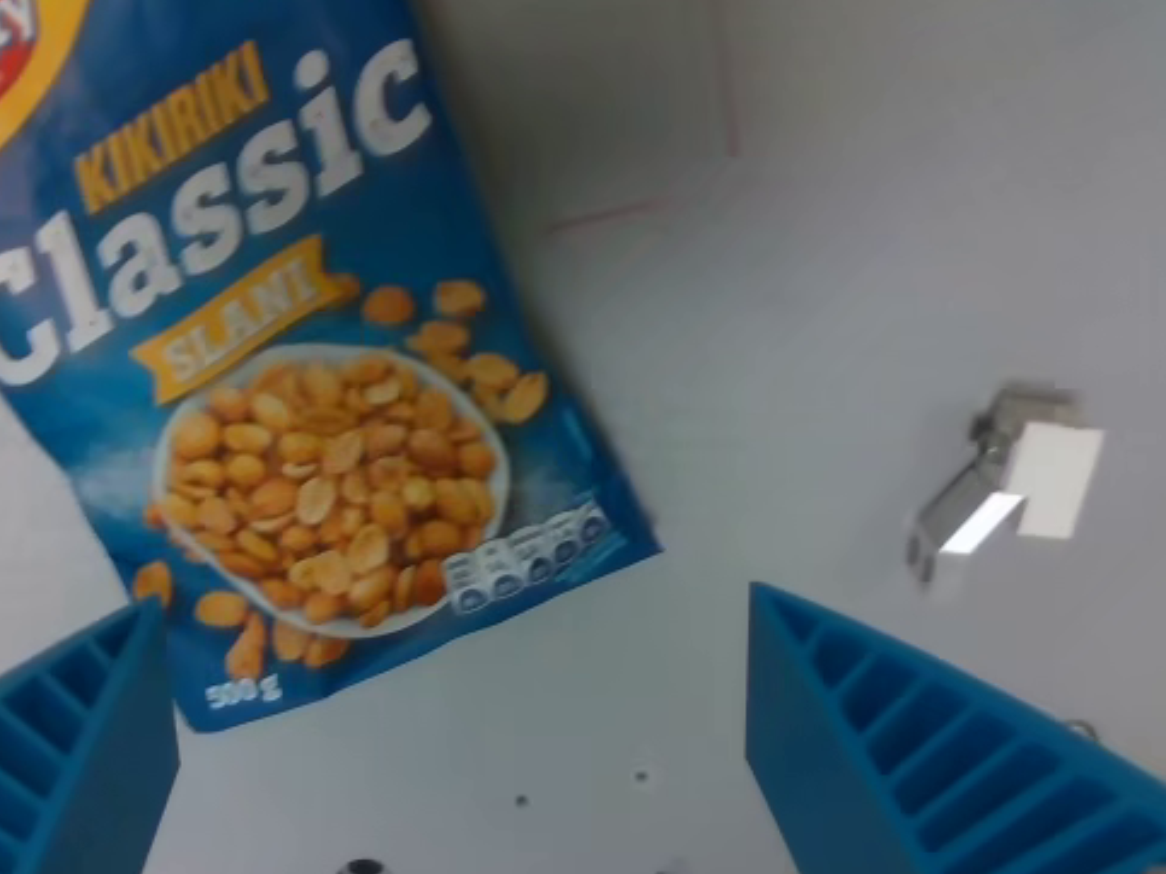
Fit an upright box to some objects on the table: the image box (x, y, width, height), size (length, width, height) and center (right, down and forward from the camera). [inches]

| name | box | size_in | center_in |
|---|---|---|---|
| small metal bracket | [908, 384, 195, 203] | [2.3, 1.2, 0.8] | [4.4, 0.6, 15.8] |

